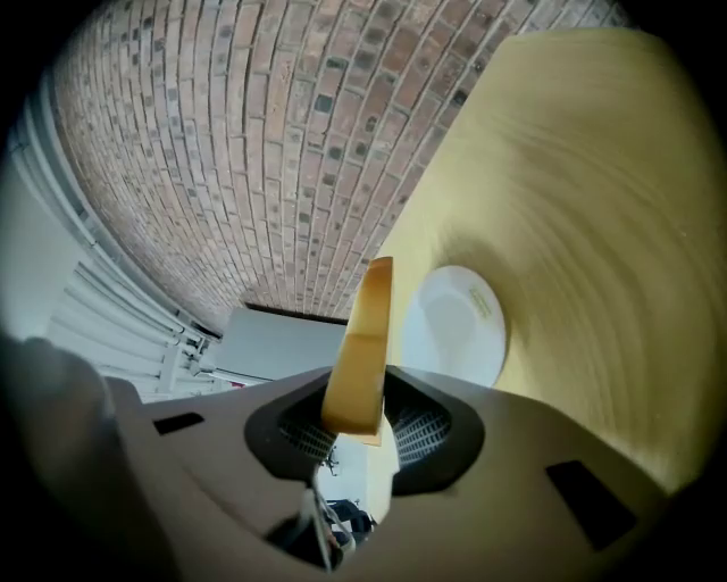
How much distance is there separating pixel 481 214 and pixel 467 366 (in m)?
0.16

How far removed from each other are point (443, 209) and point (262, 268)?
3.170ft

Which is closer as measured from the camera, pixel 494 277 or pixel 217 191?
pixel 494 277

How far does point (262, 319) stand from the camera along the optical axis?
1263 millimetres

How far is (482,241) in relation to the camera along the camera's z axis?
153 mm

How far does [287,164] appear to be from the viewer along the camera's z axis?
43.1cm

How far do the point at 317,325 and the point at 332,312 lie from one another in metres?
0.18

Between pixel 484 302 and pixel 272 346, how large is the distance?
1.40m

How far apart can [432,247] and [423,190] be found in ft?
0.45

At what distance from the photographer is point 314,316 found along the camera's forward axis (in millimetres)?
1514

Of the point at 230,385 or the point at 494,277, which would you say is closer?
the point at 494,277

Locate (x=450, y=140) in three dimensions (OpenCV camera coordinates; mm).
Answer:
(146, -249, 220)

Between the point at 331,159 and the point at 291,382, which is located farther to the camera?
the point at 331,159

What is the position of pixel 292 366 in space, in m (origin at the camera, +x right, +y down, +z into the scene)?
(-0.539, 0.597, 1.165)

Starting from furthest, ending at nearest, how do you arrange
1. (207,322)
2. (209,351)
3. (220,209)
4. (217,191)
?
(209,351) → (207,322) → (220,209) → (217,191)

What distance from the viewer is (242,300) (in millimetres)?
1285

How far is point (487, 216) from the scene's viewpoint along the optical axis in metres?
0.15

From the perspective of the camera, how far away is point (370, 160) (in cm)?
43.4

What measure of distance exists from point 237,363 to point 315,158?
53.39 inches

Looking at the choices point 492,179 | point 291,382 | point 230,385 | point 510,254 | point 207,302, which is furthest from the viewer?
point 230,385

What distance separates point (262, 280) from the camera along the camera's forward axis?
999 mm

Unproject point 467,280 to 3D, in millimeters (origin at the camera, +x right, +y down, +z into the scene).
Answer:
(101, -7, 154)

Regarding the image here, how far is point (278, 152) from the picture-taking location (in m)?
0.40
